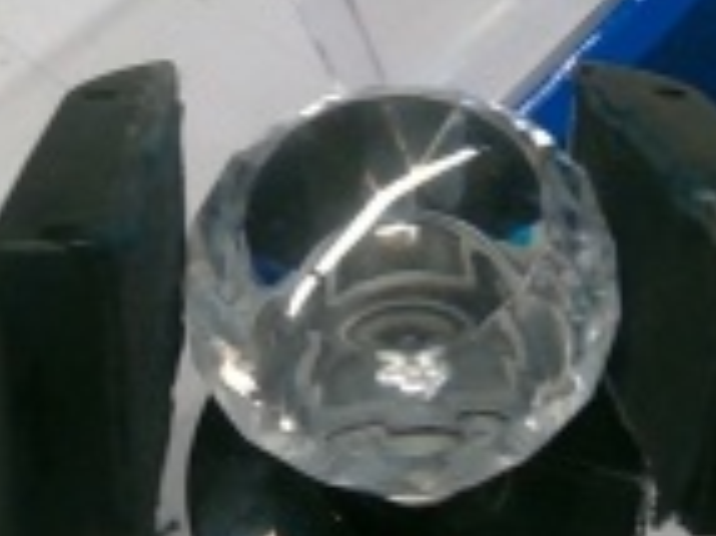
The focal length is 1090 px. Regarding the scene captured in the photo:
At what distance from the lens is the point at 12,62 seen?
190mm

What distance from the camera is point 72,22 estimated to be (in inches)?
7.65

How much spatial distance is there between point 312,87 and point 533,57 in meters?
0.038

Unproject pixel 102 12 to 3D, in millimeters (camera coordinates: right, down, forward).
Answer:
(-47, -47, 195)

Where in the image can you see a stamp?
(403, 298)

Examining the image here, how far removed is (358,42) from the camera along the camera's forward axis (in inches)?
7.41

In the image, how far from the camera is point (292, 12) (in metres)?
0.193

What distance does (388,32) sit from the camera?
18.9 cm

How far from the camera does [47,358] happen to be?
8.1 centimetres

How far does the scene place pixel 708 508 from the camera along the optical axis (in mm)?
90

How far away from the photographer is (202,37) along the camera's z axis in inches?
7.51

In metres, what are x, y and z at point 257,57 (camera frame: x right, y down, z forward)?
(-0.018, -0.037, 0.188)
